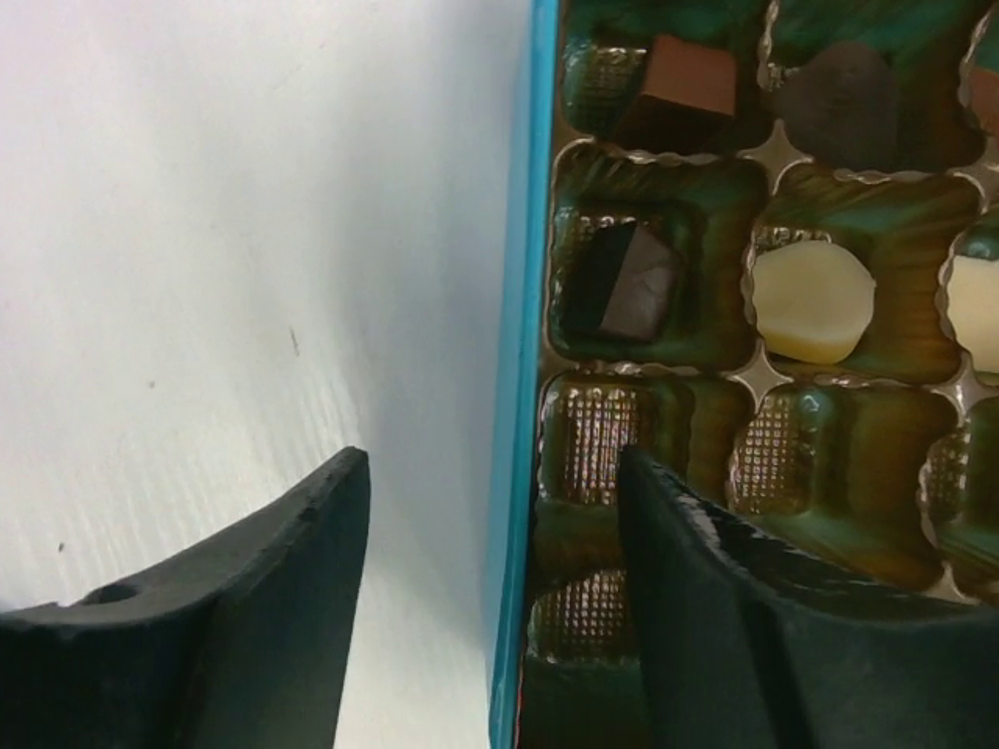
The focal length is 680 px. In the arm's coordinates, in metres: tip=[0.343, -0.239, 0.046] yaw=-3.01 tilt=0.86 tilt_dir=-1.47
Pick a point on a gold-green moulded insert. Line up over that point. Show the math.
Gold-green moulded insert: pixel (829, 453)
Where the gripper would land: (490, 444)
Offset right in the image ≈ 0.082 m
Offset up in the image ≈ -0.001 m
Image right, in the arm's axes = (cos(yaw), sin(yaw)) = (cos(-3.01), sin(-3.01)) = (-0.991, -0.131)
Image up, in the arm's axes = (-sin(yaw), cos(yaw)) = (0.131, -0.991)
Move = offset right × image right + offset up × image up = 0.082 × (-0.991, -0.131) + (-0.001) × (0.131, -0.991) = (-0.081, -0.010) m
Target = tip + move = (0.343, -0.239) + (-0.081, -0.010) = (0.262, -0.249) m
Distance to move = √((-0.081)² + (-0.010)²) = 0.082 m
Lined up before moving (within 0.02 m)? 0.082 ≥ 0.02, so no
